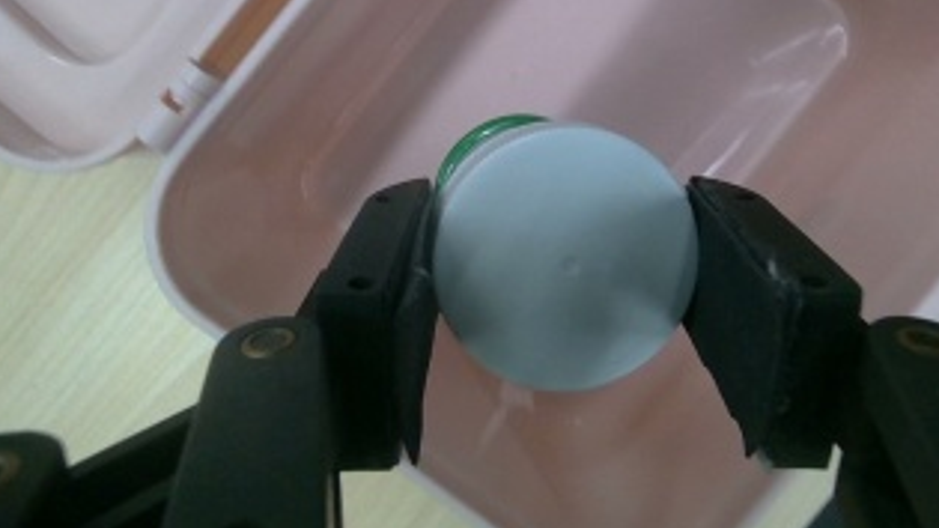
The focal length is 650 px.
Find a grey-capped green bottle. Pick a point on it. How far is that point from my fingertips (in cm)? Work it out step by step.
Where the fingertips would meet: at (556, 225), depth ≈ 11.2 cm
Grey-capped green bottle: at (567, 249), depth ≈ 9.4 cm
Forward = object depth − fingertip depth = 9.4 − 11.2 = -1.8 cm
Right of the fingertips ≈ 0.0 cm
Down from the fingertips ≈ 0.2 cm
Total distance = √(forward² + right² + down²) = √((-1.8)² + 0.0² + 0.2²) = 1.8 cm
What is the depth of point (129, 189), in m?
0.260
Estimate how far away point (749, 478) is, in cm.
16.0
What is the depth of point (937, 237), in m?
0.163
